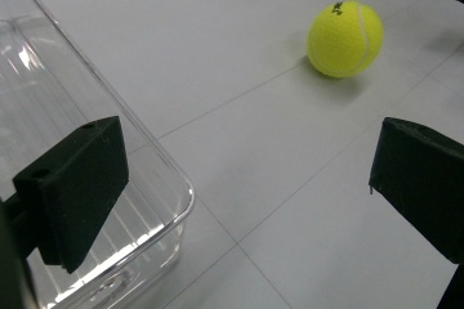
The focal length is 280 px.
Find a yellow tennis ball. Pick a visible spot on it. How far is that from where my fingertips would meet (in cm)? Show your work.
Where the fingertips would meet: at (244, 142), depth ≈ 10.8 cm
Yellow tennis ball: at (344, 39), depth ≈ 23.4 cm
Forward = object depth - fingertip depth = 23.4 - 10.8 = 12.6 cm
Right of the fingertips ≈ 9.0 cm
Down from the fingertips ≈ -9.3 cm
Total distance = sqrt(forward^2 + right^2 + down^2) = sqrt(12.6^2 + 9.0^2 + (-9.3)^2) = 18.1 cm
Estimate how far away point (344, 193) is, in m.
0.207
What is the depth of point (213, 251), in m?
0.163
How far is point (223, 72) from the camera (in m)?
0.253
